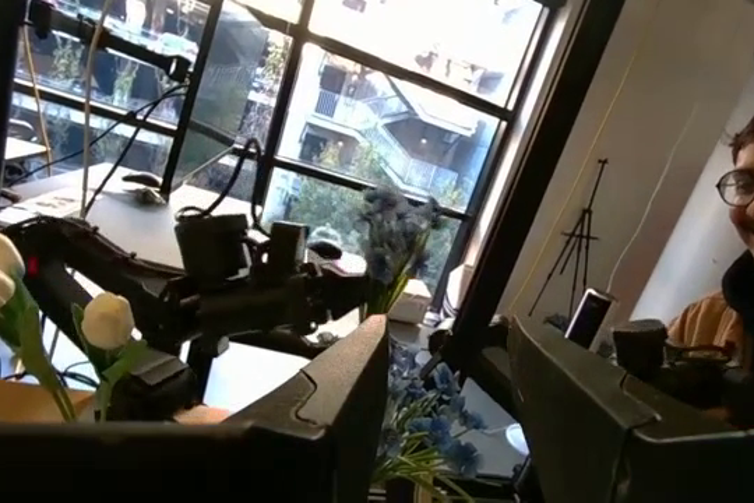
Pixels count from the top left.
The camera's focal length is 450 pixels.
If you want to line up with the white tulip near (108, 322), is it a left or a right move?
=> left
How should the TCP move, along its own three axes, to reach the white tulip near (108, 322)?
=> left by 23.4 cm; down by 10.3 cm; forward by 19.6 cm
